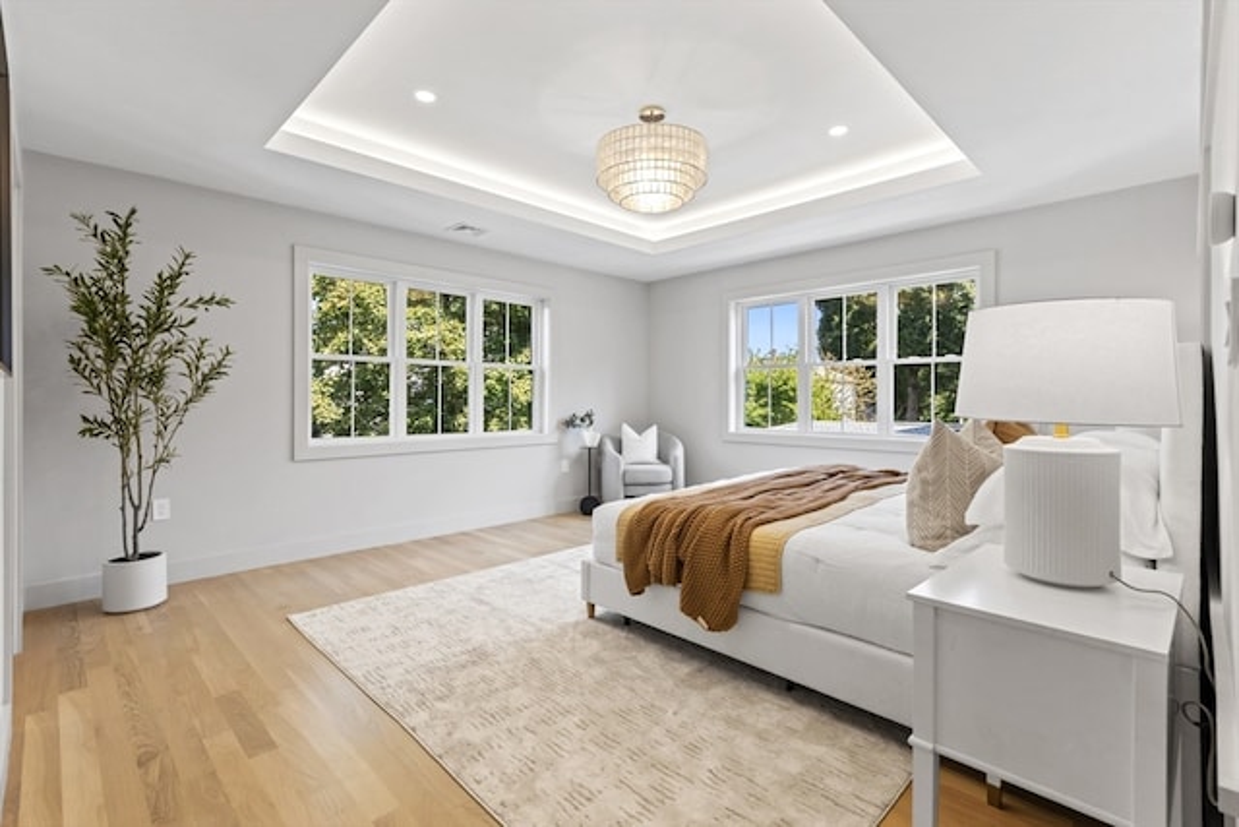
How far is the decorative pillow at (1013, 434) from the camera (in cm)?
307.8
